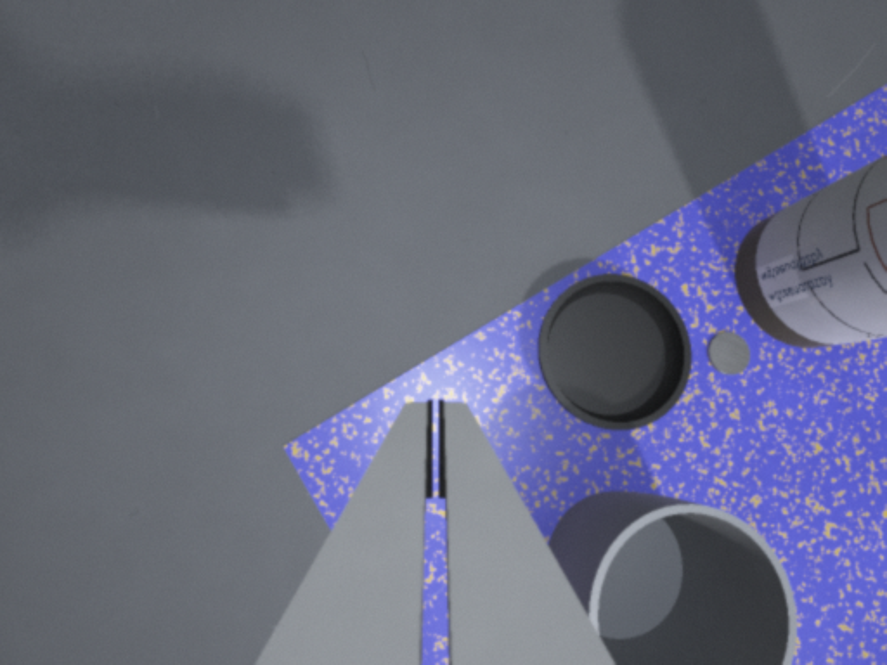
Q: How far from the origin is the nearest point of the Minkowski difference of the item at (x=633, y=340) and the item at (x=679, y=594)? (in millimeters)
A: 24 millimetres
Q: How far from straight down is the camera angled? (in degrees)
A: 11 degrees
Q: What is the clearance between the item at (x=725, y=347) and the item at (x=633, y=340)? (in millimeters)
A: 17 millimetres
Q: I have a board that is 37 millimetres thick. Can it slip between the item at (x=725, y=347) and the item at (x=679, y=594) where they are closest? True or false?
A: true
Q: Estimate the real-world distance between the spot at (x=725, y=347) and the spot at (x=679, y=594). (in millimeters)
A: 108 millimetres
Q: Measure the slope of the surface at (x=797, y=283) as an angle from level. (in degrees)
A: 90 degrees
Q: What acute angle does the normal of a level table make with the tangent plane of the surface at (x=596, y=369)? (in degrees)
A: 90 degrees
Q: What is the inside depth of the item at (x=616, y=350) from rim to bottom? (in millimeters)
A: 10 millimetres
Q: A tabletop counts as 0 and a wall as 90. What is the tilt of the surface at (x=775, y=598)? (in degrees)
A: 89 degrees
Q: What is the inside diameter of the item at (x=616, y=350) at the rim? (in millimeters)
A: 60 millimetres
